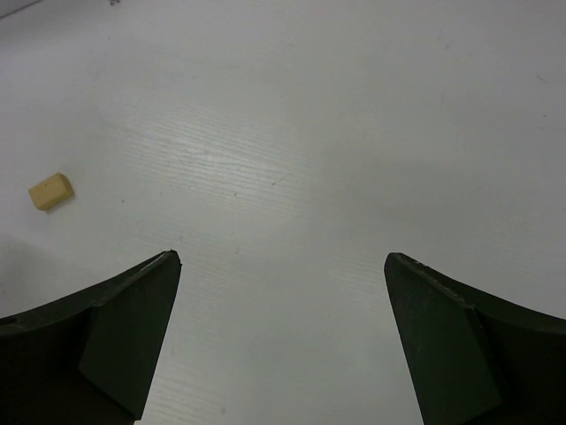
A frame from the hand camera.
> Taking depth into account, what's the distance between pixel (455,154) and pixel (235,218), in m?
0.204 m
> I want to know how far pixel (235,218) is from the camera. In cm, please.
31.1 cm
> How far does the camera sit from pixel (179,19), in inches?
13.9 in
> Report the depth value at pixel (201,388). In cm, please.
28.6 cm
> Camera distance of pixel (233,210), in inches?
12.3 in
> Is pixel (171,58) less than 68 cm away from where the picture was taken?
yes
